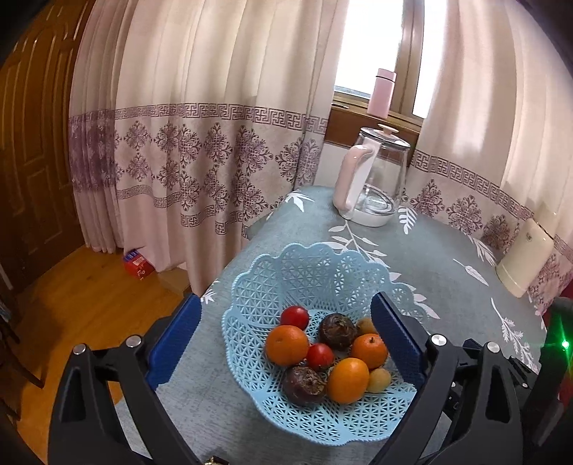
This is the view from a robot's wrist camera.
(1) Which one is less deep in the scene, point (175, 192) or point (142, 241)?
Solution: point (175, 192)
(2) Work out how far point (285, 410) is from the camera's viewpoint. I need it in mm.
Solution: approx. 129 millimetres
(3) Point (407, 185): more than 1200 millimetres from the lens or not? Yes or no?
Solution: no
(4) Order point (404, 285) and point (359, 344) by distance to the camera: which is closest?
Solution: point (359, 344)
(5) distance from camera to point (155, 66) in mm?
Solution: approx. 572 millimetres
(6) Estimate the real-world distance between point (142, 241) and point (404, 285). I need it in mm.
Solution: approx. 1277 millimetres
